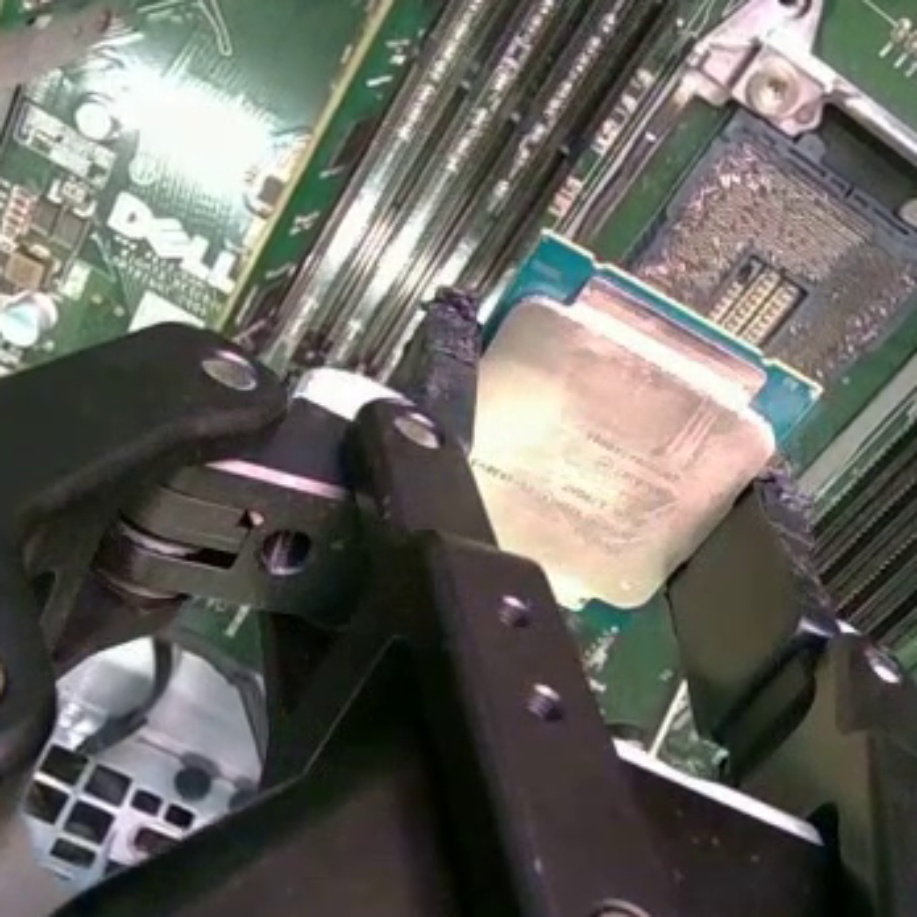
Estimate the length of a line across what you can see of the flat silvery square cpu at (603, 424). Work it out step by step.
True size ≈ 4.3 cm
Edges: (485, 332), (720, 515)
Size in the image = √((720 - 485)² + (515 - 332)²) = 298 px
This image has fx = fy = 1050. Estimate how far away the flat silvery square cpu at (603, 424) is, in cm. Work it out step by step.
Distance from the camera = focal length × true size / size in the image = 1050 × 4.3 / 298 = 15.2 cm
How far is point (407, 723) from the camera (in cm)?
8.2
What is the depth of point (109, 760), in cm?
29.3
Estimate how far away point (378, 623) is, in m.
0.092
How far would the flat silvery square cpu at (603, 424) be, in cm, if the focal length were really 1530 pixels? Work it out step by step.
Distance from the camera = focal length × true size / size in the image = 1530 × 4.3 / 298 = 22.1 cm
